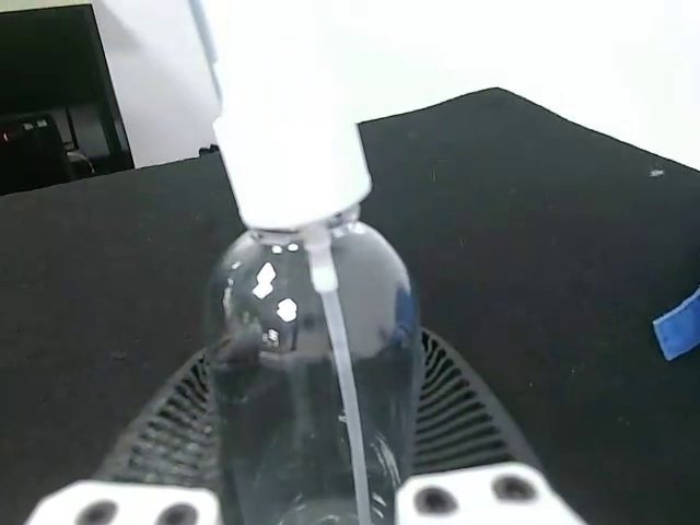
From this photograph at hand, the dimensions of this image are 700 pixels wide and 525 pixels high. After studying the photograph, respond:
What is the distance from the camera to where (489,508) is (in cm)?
7.5

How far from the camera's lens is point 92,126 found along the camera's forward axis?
1.293 metres

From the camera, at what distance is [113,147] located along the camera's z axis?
134.1cm

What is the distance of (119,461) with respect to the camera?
84 millimetres

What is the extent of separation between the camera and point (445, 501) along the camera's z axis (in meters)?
0.077

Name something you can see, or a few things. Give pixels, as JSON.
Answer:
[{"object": "capped bottle", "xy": [306, 327]}, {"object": "blue strip", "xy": [678, 324]}]

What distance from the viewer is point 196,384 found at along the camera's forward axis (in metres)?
0.103

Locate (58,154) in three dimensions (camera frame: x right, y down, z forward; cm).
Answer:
(-73.7, -26.7, 129.1)

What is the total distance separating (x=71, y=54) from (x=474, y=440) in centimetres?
137.7

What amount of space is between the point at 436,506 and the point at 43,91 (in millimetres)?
1425

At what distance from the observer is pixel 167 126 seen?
1339 millimetres

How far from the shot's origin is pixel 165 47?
1226mm

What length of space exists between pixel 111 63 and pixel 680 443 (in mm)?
1353

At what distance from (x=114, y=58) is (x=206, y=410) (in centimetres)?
133.3

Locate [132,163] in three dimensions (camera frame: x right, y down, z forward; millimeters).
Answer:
(-584, -262, 1383)
